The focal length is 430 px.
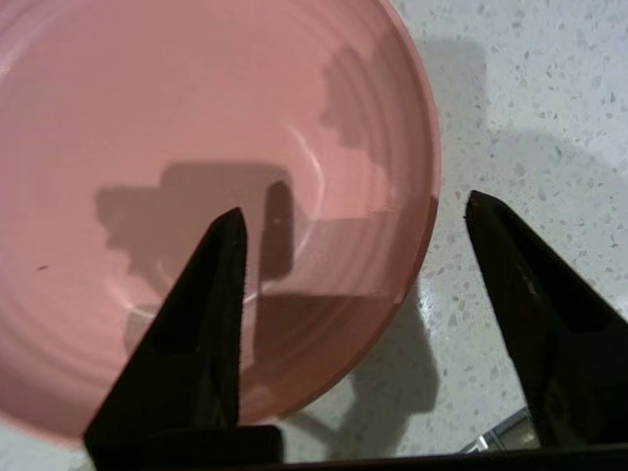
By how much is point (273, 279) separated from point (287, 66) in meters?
0.08

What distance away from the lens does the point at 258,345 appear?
0.17 m

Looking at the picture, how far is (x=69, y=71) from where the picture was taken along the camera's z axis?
0.17 metres

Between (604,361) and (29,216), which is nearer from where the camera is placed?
(604,361)

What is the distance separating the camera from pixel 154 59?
0.17 m

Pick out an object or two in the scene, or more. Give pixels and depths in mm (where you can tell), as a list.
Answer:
- pink plate (106,164): 171 mm
- speckled counter (564,98)

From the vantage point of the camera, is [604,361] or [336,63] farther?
[336,63]

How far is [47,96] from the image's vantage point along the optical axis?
0.17 m

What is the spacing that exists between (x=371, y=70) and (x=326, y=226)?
61 millimetres

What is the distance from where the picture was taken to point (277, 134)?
0.559 ft

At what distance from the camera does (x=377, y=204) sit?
0.16m

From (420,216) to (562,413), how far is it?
0.08m

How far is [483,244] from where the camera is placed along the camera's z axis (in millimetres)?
119

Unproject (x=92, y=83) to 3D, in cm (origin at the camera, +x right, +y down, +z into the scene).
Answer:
(-8.7, -6.0, 17.0)

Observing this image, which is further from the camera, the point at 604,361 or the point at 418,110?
the point at 418,110

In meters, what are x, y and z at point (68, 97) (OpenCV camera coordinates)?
(-0.096, -0.054, 0.170)

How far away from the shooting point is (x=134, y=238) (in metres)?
0.17

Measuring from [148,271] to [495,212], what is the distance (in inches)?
5.04
